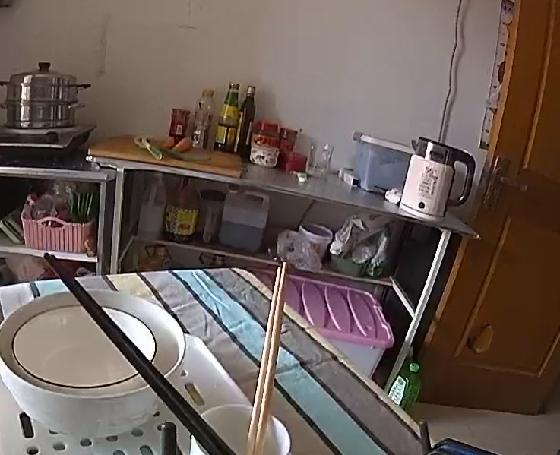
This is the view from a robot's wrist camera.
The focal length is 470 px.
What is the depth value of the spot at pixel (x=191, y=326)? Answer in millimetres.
540mm

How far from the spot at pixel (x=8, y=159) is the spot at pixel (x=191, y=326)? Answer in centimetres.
101.8cm

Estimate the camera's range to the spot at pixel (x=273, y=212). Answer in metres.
1.779m

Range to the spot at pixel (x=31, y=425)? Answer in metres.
0.323m

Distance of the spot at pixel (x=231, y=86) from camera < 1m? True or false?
false

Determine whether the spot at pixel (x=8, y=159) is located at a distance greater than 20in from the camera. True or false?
true

